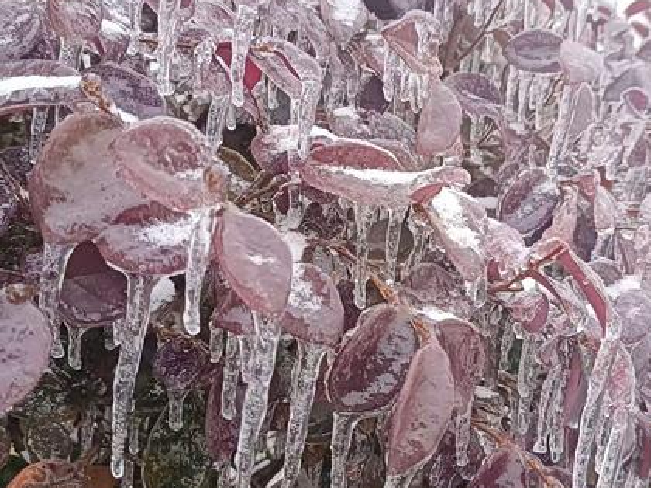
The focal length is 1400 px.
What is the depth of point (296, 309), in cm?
39.5
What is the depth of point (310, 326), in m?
0.395
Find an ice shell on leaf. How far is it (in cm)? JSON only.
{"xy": [372, 175], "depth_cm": 39.8}
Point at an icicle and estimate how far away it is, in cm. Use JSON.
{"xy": [253, 419], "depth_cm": 40.9}
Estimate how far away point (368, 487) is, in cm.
52.7
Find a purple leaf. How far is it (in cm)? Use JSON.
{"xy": [420, 411], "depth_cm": 39.9}
